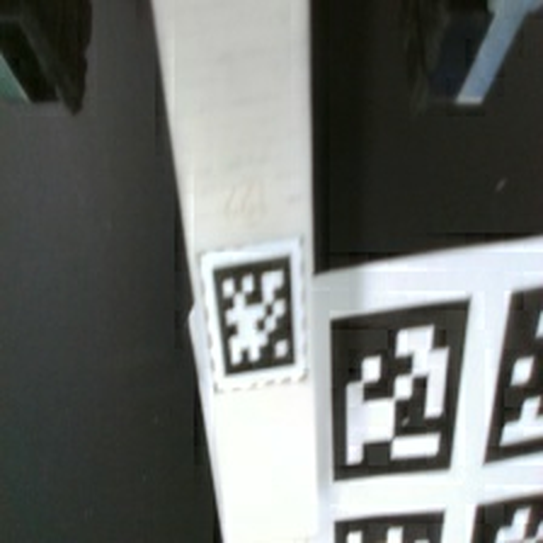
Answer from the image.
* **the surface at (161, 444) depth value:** 0.157m
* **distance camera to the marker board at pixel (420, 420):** 0.151m
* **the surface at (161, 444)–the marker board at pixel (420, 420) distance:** 0.104m
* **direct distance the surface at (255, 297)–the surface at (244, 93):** 0.030m
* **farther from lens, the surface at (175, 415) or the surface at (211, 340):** the surface at (175, 415)
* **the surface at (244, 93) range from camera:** 0.080m
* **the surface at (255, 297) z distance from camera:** 0.097m
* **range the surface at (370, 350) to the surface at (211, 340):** 0.065m
